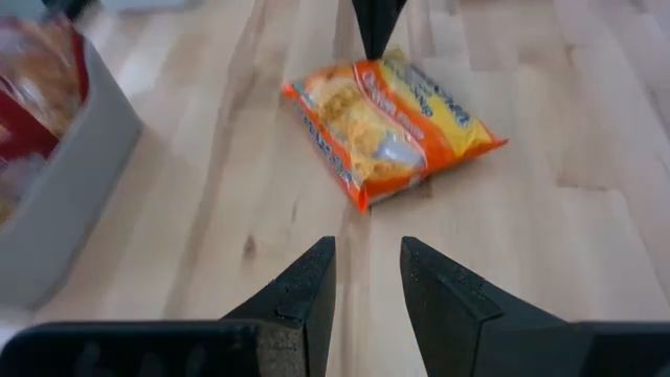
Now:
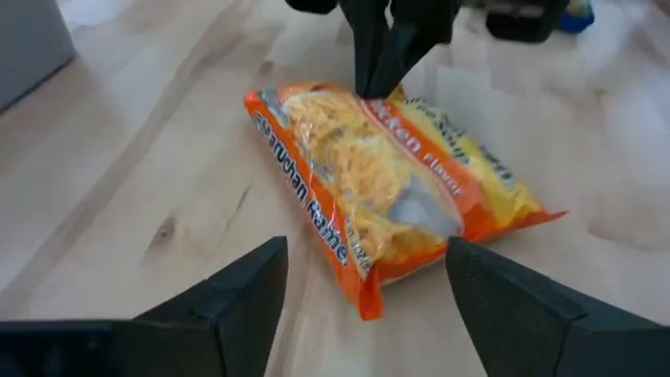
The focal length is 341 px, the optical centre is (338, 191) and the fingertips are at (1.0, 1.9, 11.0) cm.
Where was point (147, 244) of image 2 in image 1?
[239, 260]
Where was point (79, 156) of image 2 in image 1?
[175, 205]
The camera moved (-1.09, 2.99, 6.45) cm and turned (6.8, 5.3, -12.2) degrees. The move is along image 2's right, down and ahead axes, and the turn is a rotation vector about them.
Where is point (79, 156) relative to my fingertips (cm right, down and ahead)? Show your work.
In image 1: (175, 205)
Lens distortion: small
With the camera's turn undone = (175, 205) rotated by (-6.8, -5.3, 12.2) degrees = (130, 207)
Shift in x = 130 - 79 = 51 px
Pixels from centre = 130 - 338 = -208 px
Depth = (focal length × move right - pixels from centre × move ahead) / shift = (341 × (-1.09) - (-208) × 6.45) / 51 = (-371.69 - (-1341.6)) / 51 = 969.91 / 51 = 19.0 cm
Right of the camera ≈ -14.7 cm
Down from the camera ≈ -2.0 cm
Offset = (right, down, depth) - fingertips = (-14.7, -2.0, 19.0) - (1.0, 1.9, 11.0) = (-15.7, -3.9, 8.0) cm
Between the fingers? no
